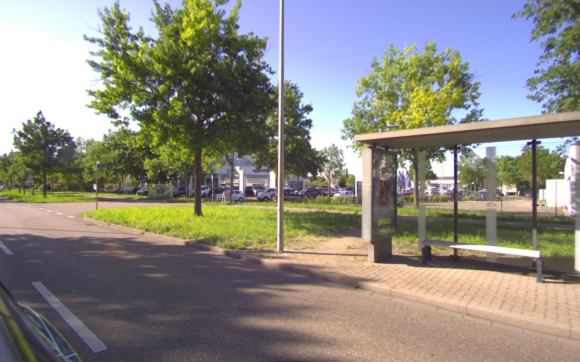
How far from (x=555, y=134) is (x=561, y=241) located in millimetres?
4733

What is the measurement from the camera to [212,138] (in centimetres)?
1090

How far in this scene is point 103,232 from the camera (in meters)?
10.8

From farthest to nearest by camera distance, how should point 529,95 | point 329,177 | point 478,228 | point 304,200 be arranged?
point 329,177, point 304,200, point 478,228, point 529,95

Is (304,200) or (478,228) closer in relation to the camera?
(478,228)

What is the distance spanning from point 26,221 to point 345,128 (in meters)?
17.2

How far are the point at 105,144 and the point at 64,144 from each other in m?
9.89

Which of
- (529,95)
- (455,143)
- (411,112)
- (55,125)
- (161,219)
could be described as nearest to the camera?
(455,143)

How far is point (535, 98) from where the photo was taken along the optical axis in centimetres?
692

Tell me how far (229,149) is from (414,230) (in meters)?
8.78

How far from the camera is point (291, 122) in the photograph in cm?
2329

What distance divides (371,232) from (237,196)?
3011cm

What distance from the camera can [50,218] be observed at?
1595 centimetres

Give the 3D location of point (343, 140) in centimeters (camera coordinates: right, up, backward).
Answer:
(355, 234, -1842)

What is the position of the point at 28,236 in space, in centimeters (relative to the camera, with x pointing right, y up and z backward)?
(-824, -175, -967)

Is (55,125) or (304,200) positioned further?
(55,125)

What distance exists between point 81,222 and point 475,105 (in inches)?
884

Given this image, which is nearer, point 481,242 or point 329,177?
point 481,242

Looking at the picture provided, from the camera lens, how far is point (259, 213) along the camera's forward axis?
52.6ft

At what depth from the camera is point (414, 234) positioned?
907cm

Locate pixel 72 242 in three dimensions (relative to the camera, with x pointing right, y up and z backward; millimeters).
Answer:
(-6046, -1738, -8575)

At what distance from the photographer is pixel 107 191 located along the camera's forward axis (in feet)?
226

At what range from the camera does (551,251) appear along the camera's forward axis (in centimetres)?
661
